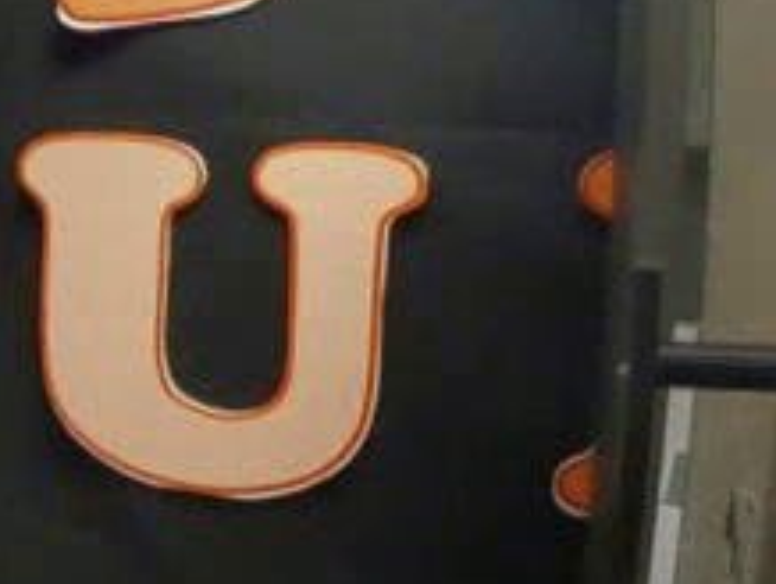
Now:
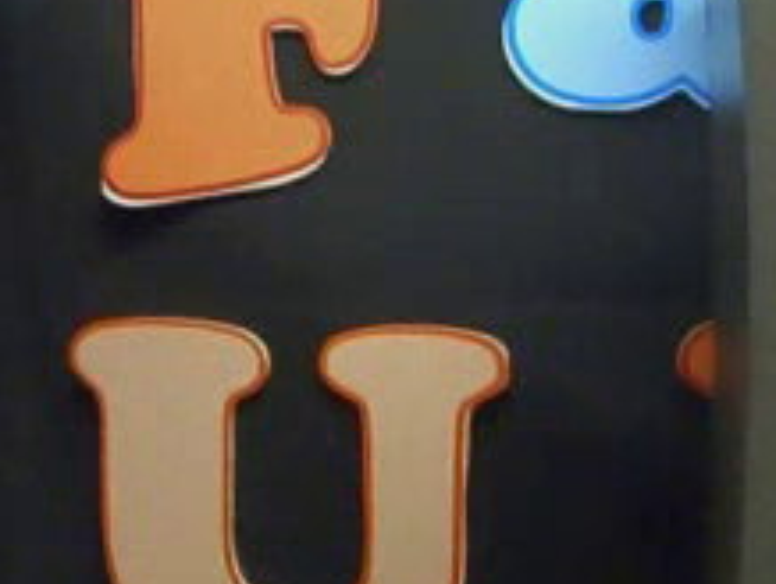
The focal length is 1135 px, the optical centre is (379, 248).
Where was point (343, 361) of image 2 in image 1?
[275, 174]
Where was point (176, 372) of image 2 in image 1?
[117, 183]
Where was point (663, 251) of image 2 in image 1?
[571, 86]
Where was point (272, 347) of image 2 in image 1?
[209, 160]
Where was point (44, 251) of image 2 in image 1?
out of view
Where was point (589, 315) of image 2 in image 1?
[501, 140]
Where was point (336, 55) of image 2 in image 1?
out of view
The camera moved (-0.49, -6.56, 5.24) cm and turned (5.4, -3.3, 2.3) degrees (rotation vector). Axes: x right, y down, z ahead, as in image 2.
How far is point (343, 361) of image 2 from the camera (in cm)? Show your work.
Same point in image 1: (275, 174)
Lens distortion: too large to triangulate
Depth ≈ 78.9 cm
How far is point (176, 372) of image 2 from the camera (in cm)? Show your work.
Same point in image 1: (117, 183)
Lens distortion: too large to triangulate
Depth ≈ 81.5 cm
